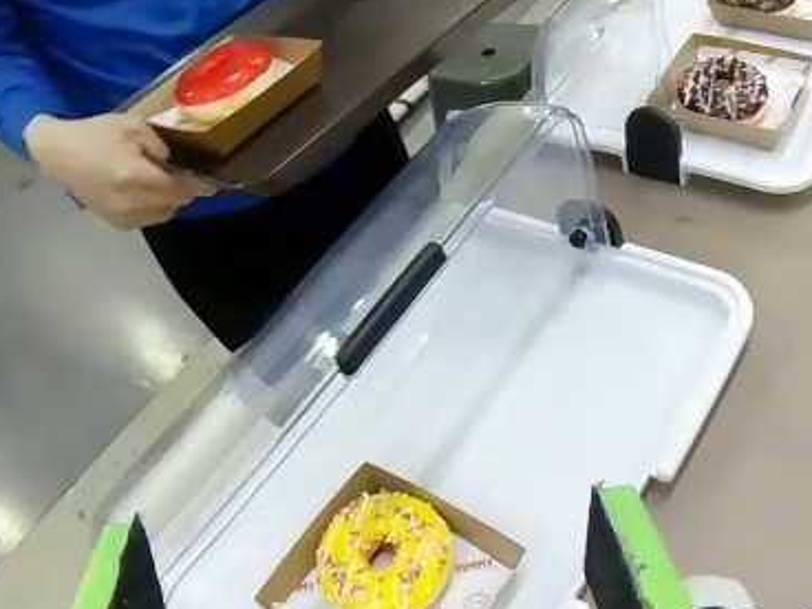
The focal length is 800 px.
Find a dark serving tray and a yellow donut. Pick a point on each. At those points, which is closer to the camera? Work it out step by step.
Dark serving tray: pixel (380, 3), depth: about 74.4 cm
Yellow donut: pixel (387, 596), depth: about 49.3 cm
Compare the depths: 49.3 < 74.4
Answer: yellow donut
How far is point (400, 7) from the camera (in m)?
0.719
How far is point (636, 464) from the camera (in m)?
0.521
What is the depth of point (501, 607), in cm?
48.6
